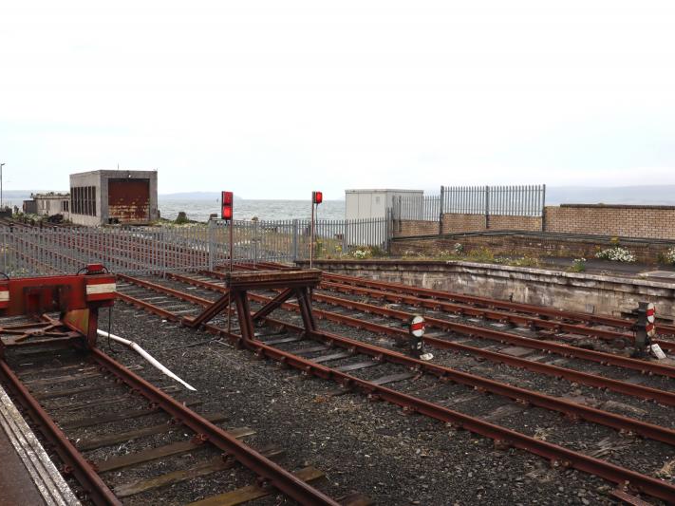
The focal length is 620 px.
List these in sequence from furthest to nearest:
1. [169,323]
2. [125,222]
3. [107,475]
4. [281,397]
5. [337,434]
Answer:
[125,222] > [169,323] > [281,397] > [337,434] > [107,475]

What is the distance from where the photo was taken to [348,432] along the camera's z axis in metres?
6.94

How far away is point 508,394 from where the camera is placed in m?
8.05

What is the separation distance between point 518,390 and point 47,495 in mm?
5617

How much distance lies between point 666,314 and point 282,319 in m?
8.30

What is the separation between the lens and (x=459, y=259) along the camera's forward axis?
19.3m

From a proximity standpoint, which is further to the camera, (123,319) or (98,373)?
(123,319)

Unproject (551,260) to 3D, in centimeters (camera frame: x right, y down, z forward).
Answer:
(666, 24, 1932)

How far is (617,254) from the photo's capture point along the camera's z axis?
1906 centimetres

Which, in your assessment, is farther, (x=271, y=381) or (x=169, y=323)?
(x=169, y=323)

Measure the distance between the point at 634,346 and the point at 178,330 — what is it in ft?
27.0

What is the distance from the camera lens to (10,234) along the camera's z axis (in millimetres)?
15960

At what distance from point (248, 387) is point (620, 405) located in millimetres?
4855

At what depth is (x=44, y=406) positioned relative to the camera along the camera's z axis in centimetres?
742

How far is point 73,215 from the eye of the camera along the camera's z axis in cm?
4544

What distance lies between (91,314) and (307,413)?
13.7 feet

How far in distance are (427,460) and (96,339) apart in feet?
20.1

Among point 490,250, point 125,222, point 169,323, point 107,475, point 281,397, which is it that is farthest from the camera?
point 125,222

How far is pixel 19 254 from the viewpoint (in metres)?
16.6

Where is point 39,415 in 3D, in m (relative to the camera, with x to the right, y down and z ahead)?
(-3.32, 1.81, 6.79)

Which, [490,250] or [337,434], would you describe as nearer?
[337,434]

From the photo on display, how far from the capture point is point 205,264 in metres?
20.8

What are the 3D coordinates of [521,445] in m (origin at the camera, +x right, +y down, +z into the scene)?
(1.92, 2.01, 6.45)
